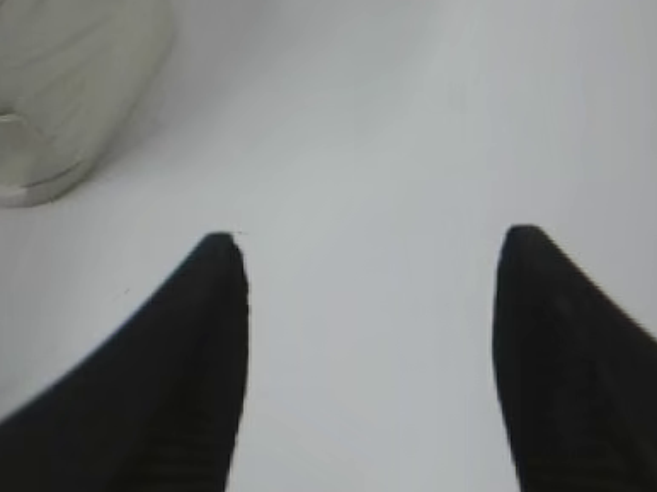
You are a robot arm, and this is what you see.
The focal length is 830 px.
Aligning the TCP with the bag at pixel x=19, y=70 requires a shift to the left.
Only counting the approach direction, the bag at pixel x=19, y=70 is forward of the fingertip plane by 7.6in.
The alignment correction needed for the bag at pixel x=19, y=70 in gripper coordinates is 5.0in to the left and 1.5in down.
